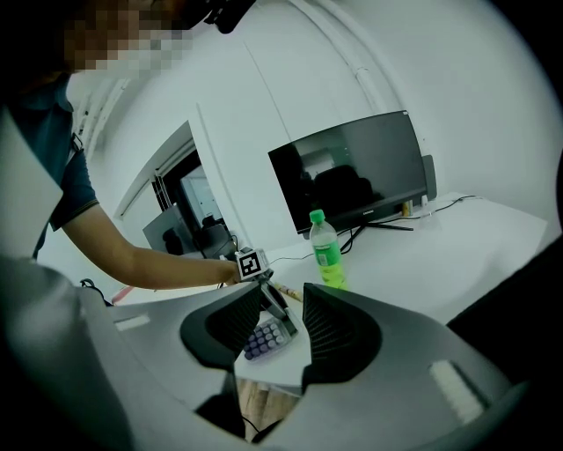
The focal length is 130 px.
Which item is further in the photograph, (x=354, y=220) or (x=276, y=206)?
(x=276, y=206)

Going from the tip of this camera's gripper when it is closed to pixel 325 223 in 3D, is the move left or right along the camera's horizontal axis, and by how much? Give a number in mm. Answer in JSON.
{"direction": "right", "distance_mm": 103}

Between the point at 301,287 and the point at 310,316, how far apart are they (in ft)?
1.156

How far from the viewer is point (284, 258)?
0.643 metres

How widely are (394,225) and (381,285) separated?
0.358 meters

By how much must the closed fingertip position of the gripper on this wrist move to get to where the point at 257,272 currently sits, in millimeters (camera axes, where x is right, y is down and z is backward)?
(-55, 72, -216)

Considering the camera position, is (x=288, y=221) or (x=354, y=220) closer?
(x=354, y=220)

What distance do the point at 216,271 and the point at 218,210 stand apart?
86.8 cm

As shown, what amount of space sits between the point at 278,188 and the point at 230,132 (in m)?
0.453

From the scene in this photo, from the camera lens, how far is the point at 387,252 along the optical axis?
15.13 inches

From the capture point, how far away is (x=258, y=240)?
85.5 cm

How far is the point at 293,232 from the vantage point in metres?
0.802

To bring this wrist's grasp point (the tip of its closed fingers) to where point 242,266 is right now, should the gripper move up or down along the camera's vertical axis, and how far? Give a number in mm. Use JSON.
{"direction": "down", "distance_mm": 62}

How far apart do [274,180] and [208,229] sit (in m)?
0.519

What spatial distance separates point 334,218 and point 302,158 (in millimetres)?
272

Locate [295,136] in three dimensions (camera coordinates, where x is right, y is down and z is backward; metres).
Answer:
(0.074, -0.475, -0.648)

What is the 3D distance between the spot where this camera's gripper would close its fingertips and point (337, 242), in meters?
0.217

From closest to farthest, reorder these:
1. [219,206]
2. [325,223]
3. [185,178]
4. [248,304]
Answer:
[248,304] → [325,223] → [219,206] → [185,178]

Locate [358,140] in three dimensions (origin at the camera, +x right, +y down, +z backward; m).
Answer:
(0.288, -0.310, -0.411)

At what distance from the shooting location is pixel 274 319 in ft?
0.945

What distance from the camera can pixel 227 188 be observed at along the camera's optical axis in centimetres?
78.6

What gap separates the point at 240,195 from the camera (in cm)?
78.6

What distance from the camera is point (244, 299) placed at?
8.1 cm

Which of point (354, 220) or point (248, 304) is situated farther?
point (354, 220)

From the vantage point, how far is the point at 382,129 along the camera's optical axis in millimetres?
373

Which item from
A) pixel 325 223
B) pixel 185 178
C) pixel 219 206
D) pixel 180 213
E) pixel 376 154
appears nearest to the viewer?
pixel 325 223

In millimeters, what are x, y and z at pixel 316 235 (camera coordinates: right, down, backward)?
(75, 27, -283)
